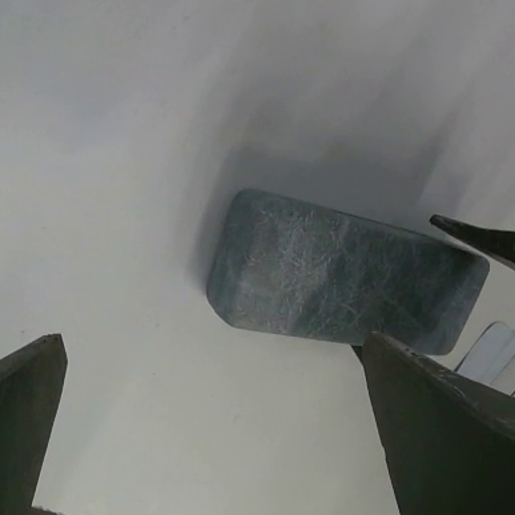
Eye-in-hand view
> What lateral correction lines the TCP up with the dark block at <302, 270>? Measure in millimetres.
right 44 millimetres
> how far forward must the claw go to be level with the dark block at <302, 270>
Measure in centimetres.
8.3 centimetres
